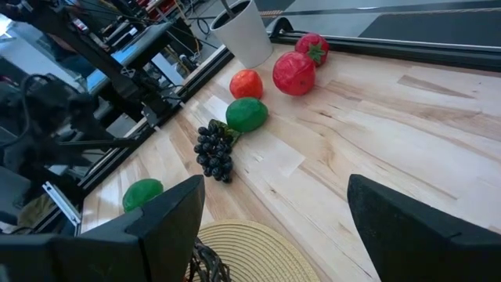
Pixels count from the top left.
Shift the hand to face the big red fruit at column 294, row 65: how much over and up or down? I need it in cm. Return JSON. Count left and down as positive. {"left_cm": -6.2, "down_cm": -2.6}
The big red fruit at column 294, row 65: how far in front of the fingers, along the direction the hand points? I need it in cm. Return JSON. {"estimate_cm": 38.3}
